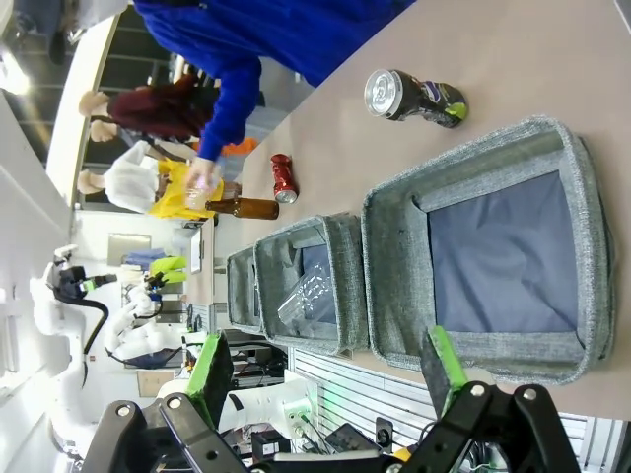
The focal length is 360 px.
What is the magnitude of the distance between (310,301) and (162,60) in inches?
202.47

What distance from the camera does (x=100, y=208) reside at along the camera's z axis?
5088mm

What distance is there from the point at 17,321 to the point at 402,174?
3.781 m

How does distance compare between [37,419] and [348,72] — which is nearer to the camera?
[348,72]

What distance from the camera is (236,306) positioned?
1059 millimetres

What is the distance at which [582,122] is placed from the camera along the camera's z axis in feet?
0.890

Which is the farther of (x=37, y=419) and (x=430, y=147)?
(x=37, y=419)

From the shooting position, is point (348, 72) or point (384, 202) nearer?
point (384, 202)

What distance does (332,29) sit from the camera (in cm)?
64.0

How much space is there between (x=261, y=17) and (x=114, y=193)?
6.638 ft

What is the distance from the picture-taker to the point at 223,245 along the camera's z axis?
9.193 ft

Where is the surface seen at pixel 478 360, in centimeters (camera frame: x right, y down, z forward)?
(18.4, 13.2, 36.2)

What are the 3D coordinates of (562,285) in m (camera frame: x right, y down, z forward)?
(0.241, 0.040, 0.290)

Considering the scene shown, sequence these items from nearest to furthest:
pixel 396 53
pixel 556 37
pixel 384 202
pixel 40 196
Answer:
pixel 556 37 < pixel 384 202 < pixel 396 53 < pixel 40 196

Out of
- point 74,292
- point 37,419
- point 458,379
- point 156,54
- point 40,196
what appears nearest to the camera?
point 458,379

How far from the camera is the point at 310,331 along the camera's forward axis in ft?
2.396

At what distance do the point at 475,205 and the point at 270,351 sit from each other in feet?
8.219

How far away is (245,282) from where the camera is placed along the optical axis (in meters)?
1.091

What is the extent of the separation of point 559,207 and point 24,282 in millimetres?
4174

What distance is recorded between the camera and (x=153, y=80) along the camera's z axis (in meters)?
4.409

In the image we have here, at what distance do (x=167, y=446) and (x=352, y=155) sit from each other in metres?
0.607

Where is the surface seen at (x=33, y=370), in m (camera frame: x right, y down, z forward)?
(-2.984, 1.326, 2.739)

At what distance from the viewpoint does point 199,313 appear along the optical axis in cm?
265.4
